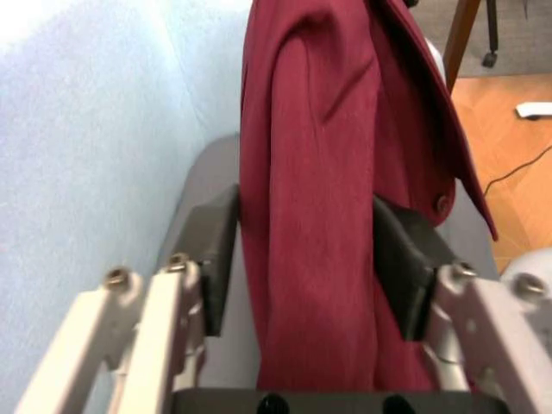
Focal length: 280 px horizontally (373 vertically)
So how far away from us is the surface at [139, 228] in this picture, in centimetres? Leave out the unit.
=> 53.1
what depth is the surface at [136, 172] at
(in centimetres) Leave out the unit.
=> 52.5
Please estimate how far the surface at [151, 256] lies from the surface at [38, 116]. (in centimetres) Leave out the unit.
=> 26.6
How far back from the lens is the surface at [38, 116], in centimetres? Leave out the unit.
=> 36.0
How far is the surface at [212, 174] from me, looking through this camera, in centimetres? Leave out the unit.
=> 68.2
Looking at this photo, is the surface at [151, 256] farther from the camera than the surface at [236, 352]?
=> Yes
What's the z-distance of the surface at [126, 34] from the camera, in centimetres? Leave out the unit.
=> 49.7
